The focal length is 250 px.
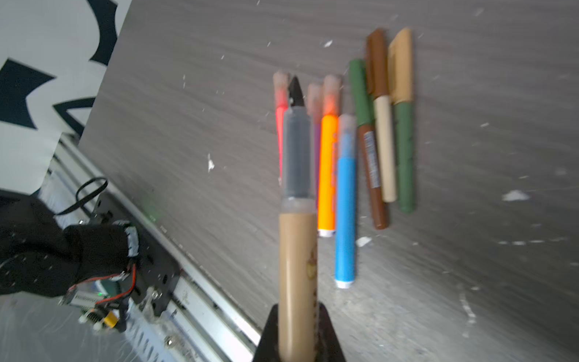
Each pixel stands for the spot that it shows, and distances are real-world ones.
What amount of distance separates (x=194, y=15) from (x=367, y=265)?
372 millimetres

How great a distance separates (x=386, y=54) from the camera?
0.200m

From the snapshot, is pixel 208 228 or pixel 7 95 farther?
pixel 7 95

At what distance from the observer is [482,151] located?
167 mm

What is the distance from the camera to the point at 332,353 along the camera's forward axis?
6.9cm

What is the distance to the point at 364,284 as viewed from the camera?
195 mm

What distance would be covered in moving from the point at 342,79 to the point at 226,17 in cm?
18.9

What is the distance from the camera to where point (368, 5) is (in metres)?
0.221

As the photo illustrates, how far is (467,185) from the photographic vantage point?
0.170 meters

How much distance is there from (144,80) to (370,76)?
347 mm

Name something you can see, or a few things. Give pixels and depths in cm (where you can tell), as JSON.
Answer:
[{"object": "tan pen", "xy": [298, 258]}, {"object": "metal rail", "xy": [205, 318], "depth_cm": 26.7}]

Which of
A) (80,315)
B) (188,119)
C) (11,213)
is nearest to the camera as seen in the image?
(11,213)

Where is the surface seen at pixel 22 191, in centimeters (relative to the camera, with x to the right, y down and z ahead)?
(-50.8, 1.8, 48.8)

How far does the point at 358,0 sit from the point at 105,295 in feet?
1.330

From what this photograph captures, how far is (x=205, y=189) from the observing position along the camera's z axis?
293mm

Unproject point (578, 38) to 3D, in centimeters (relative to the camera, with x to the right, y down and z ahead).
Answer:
(18.6, -8.6, 15.0)

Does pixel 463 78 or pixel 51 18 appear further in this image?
pixel 51 18

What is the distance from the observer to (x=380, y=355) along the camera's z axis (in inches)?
7.26
